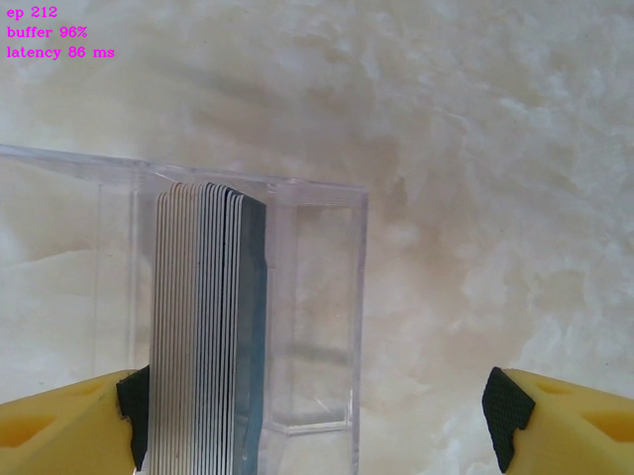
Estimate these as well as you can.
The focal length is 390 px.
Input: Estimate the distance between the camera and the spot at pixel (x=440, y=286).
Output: 191 mm
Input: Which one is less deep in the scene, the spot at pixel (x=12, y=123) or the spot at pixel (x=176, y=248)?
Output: The spot at pixel (x=176, y=248)
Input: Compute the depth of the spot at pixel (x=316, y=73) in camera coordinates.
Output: 172 mm
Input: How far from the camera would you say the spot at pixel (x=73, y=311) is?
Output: 145 mm
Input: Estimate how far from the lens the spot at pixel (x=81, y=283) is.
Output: 145 mm
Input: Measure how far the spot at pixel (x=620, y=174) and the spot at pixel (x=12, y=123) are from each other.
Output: 301 mm
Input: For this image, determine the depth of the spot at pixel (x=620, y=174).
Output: 226 mm
